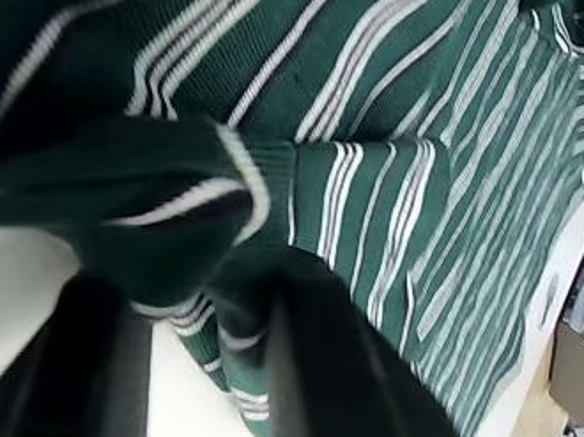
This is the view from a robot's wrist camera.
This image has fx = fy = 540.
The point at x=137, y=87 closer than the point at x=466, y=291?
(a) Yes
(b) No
(a) Yes

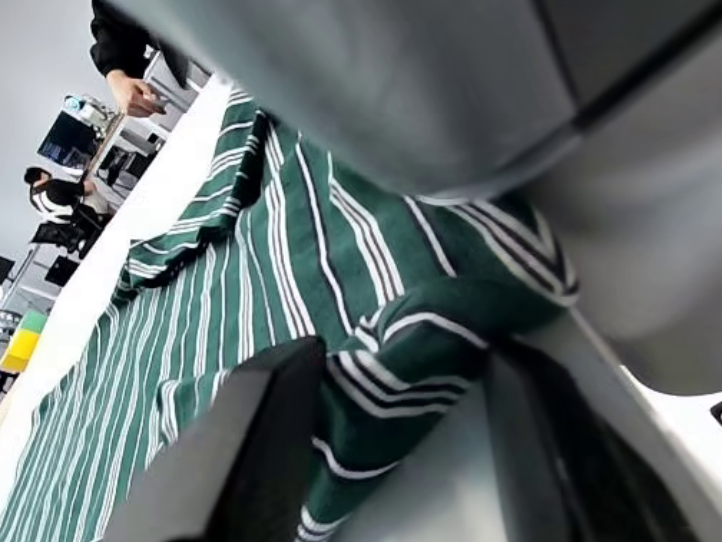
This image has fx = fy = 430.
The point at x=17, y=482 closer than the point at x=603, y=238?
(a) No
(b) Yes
(a) No

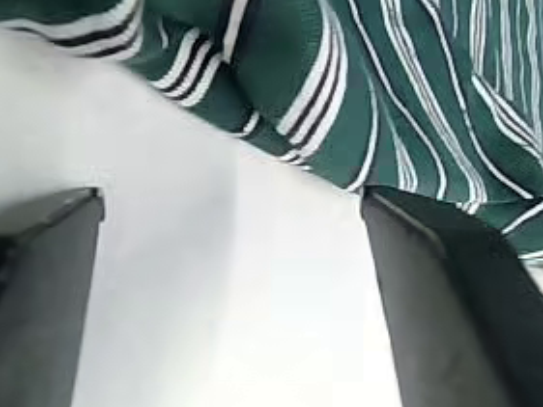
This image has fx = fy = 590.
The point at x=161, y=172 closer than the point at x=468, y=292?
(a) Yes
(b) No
(b) No

